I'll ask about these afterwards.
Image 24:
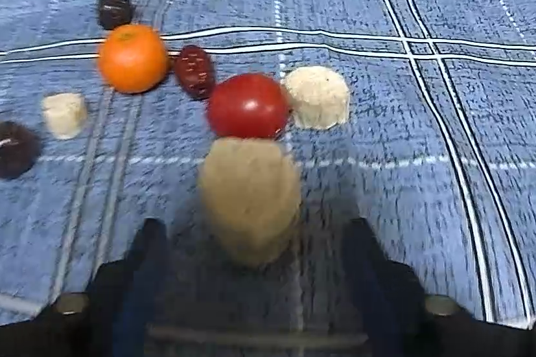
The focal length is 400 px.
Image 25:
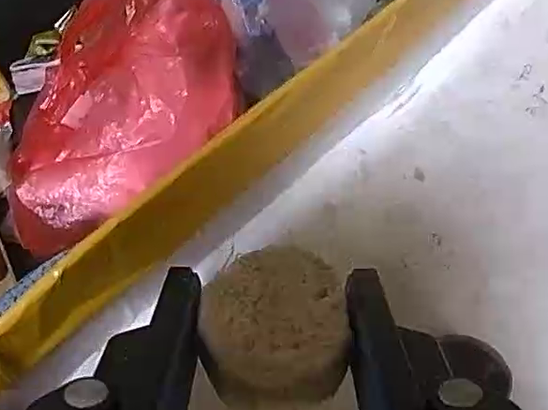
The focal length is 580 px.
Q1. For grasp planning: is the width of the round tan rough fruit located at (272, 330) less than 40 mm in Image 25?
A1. Yes.

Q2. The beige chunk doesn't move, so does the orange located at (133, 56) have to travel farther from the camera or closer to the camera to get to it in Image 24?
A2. Closer.

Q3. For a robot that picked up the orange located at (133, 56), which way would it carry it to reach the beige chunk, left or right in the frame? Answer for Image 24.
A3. Right.

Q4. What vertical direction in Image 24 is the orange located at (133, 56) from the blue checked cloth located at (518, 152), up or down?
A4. Up.

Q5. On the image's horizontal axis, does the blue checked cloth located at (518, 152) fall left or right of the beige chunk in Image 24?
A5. Right.

